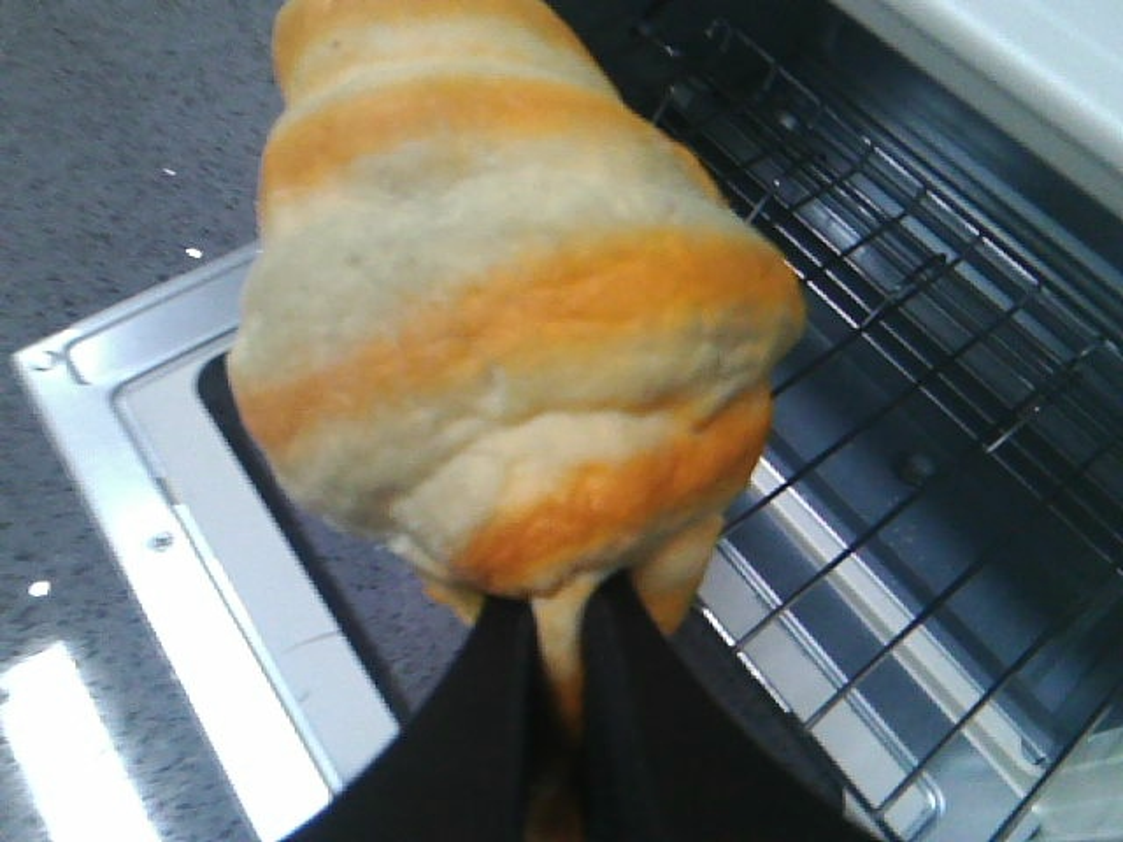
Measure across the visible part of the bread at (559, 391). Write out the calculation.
Physical span ≈ 8.7 cm
Endpoints: (282, 115), (712, 544)
Span in the image = √((712 − 282)² + (544 − 115)²) = 607 px
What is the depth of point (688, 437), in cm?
10.6
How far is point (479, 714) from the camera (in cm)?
7.9
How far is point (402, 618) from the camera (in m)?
0.25
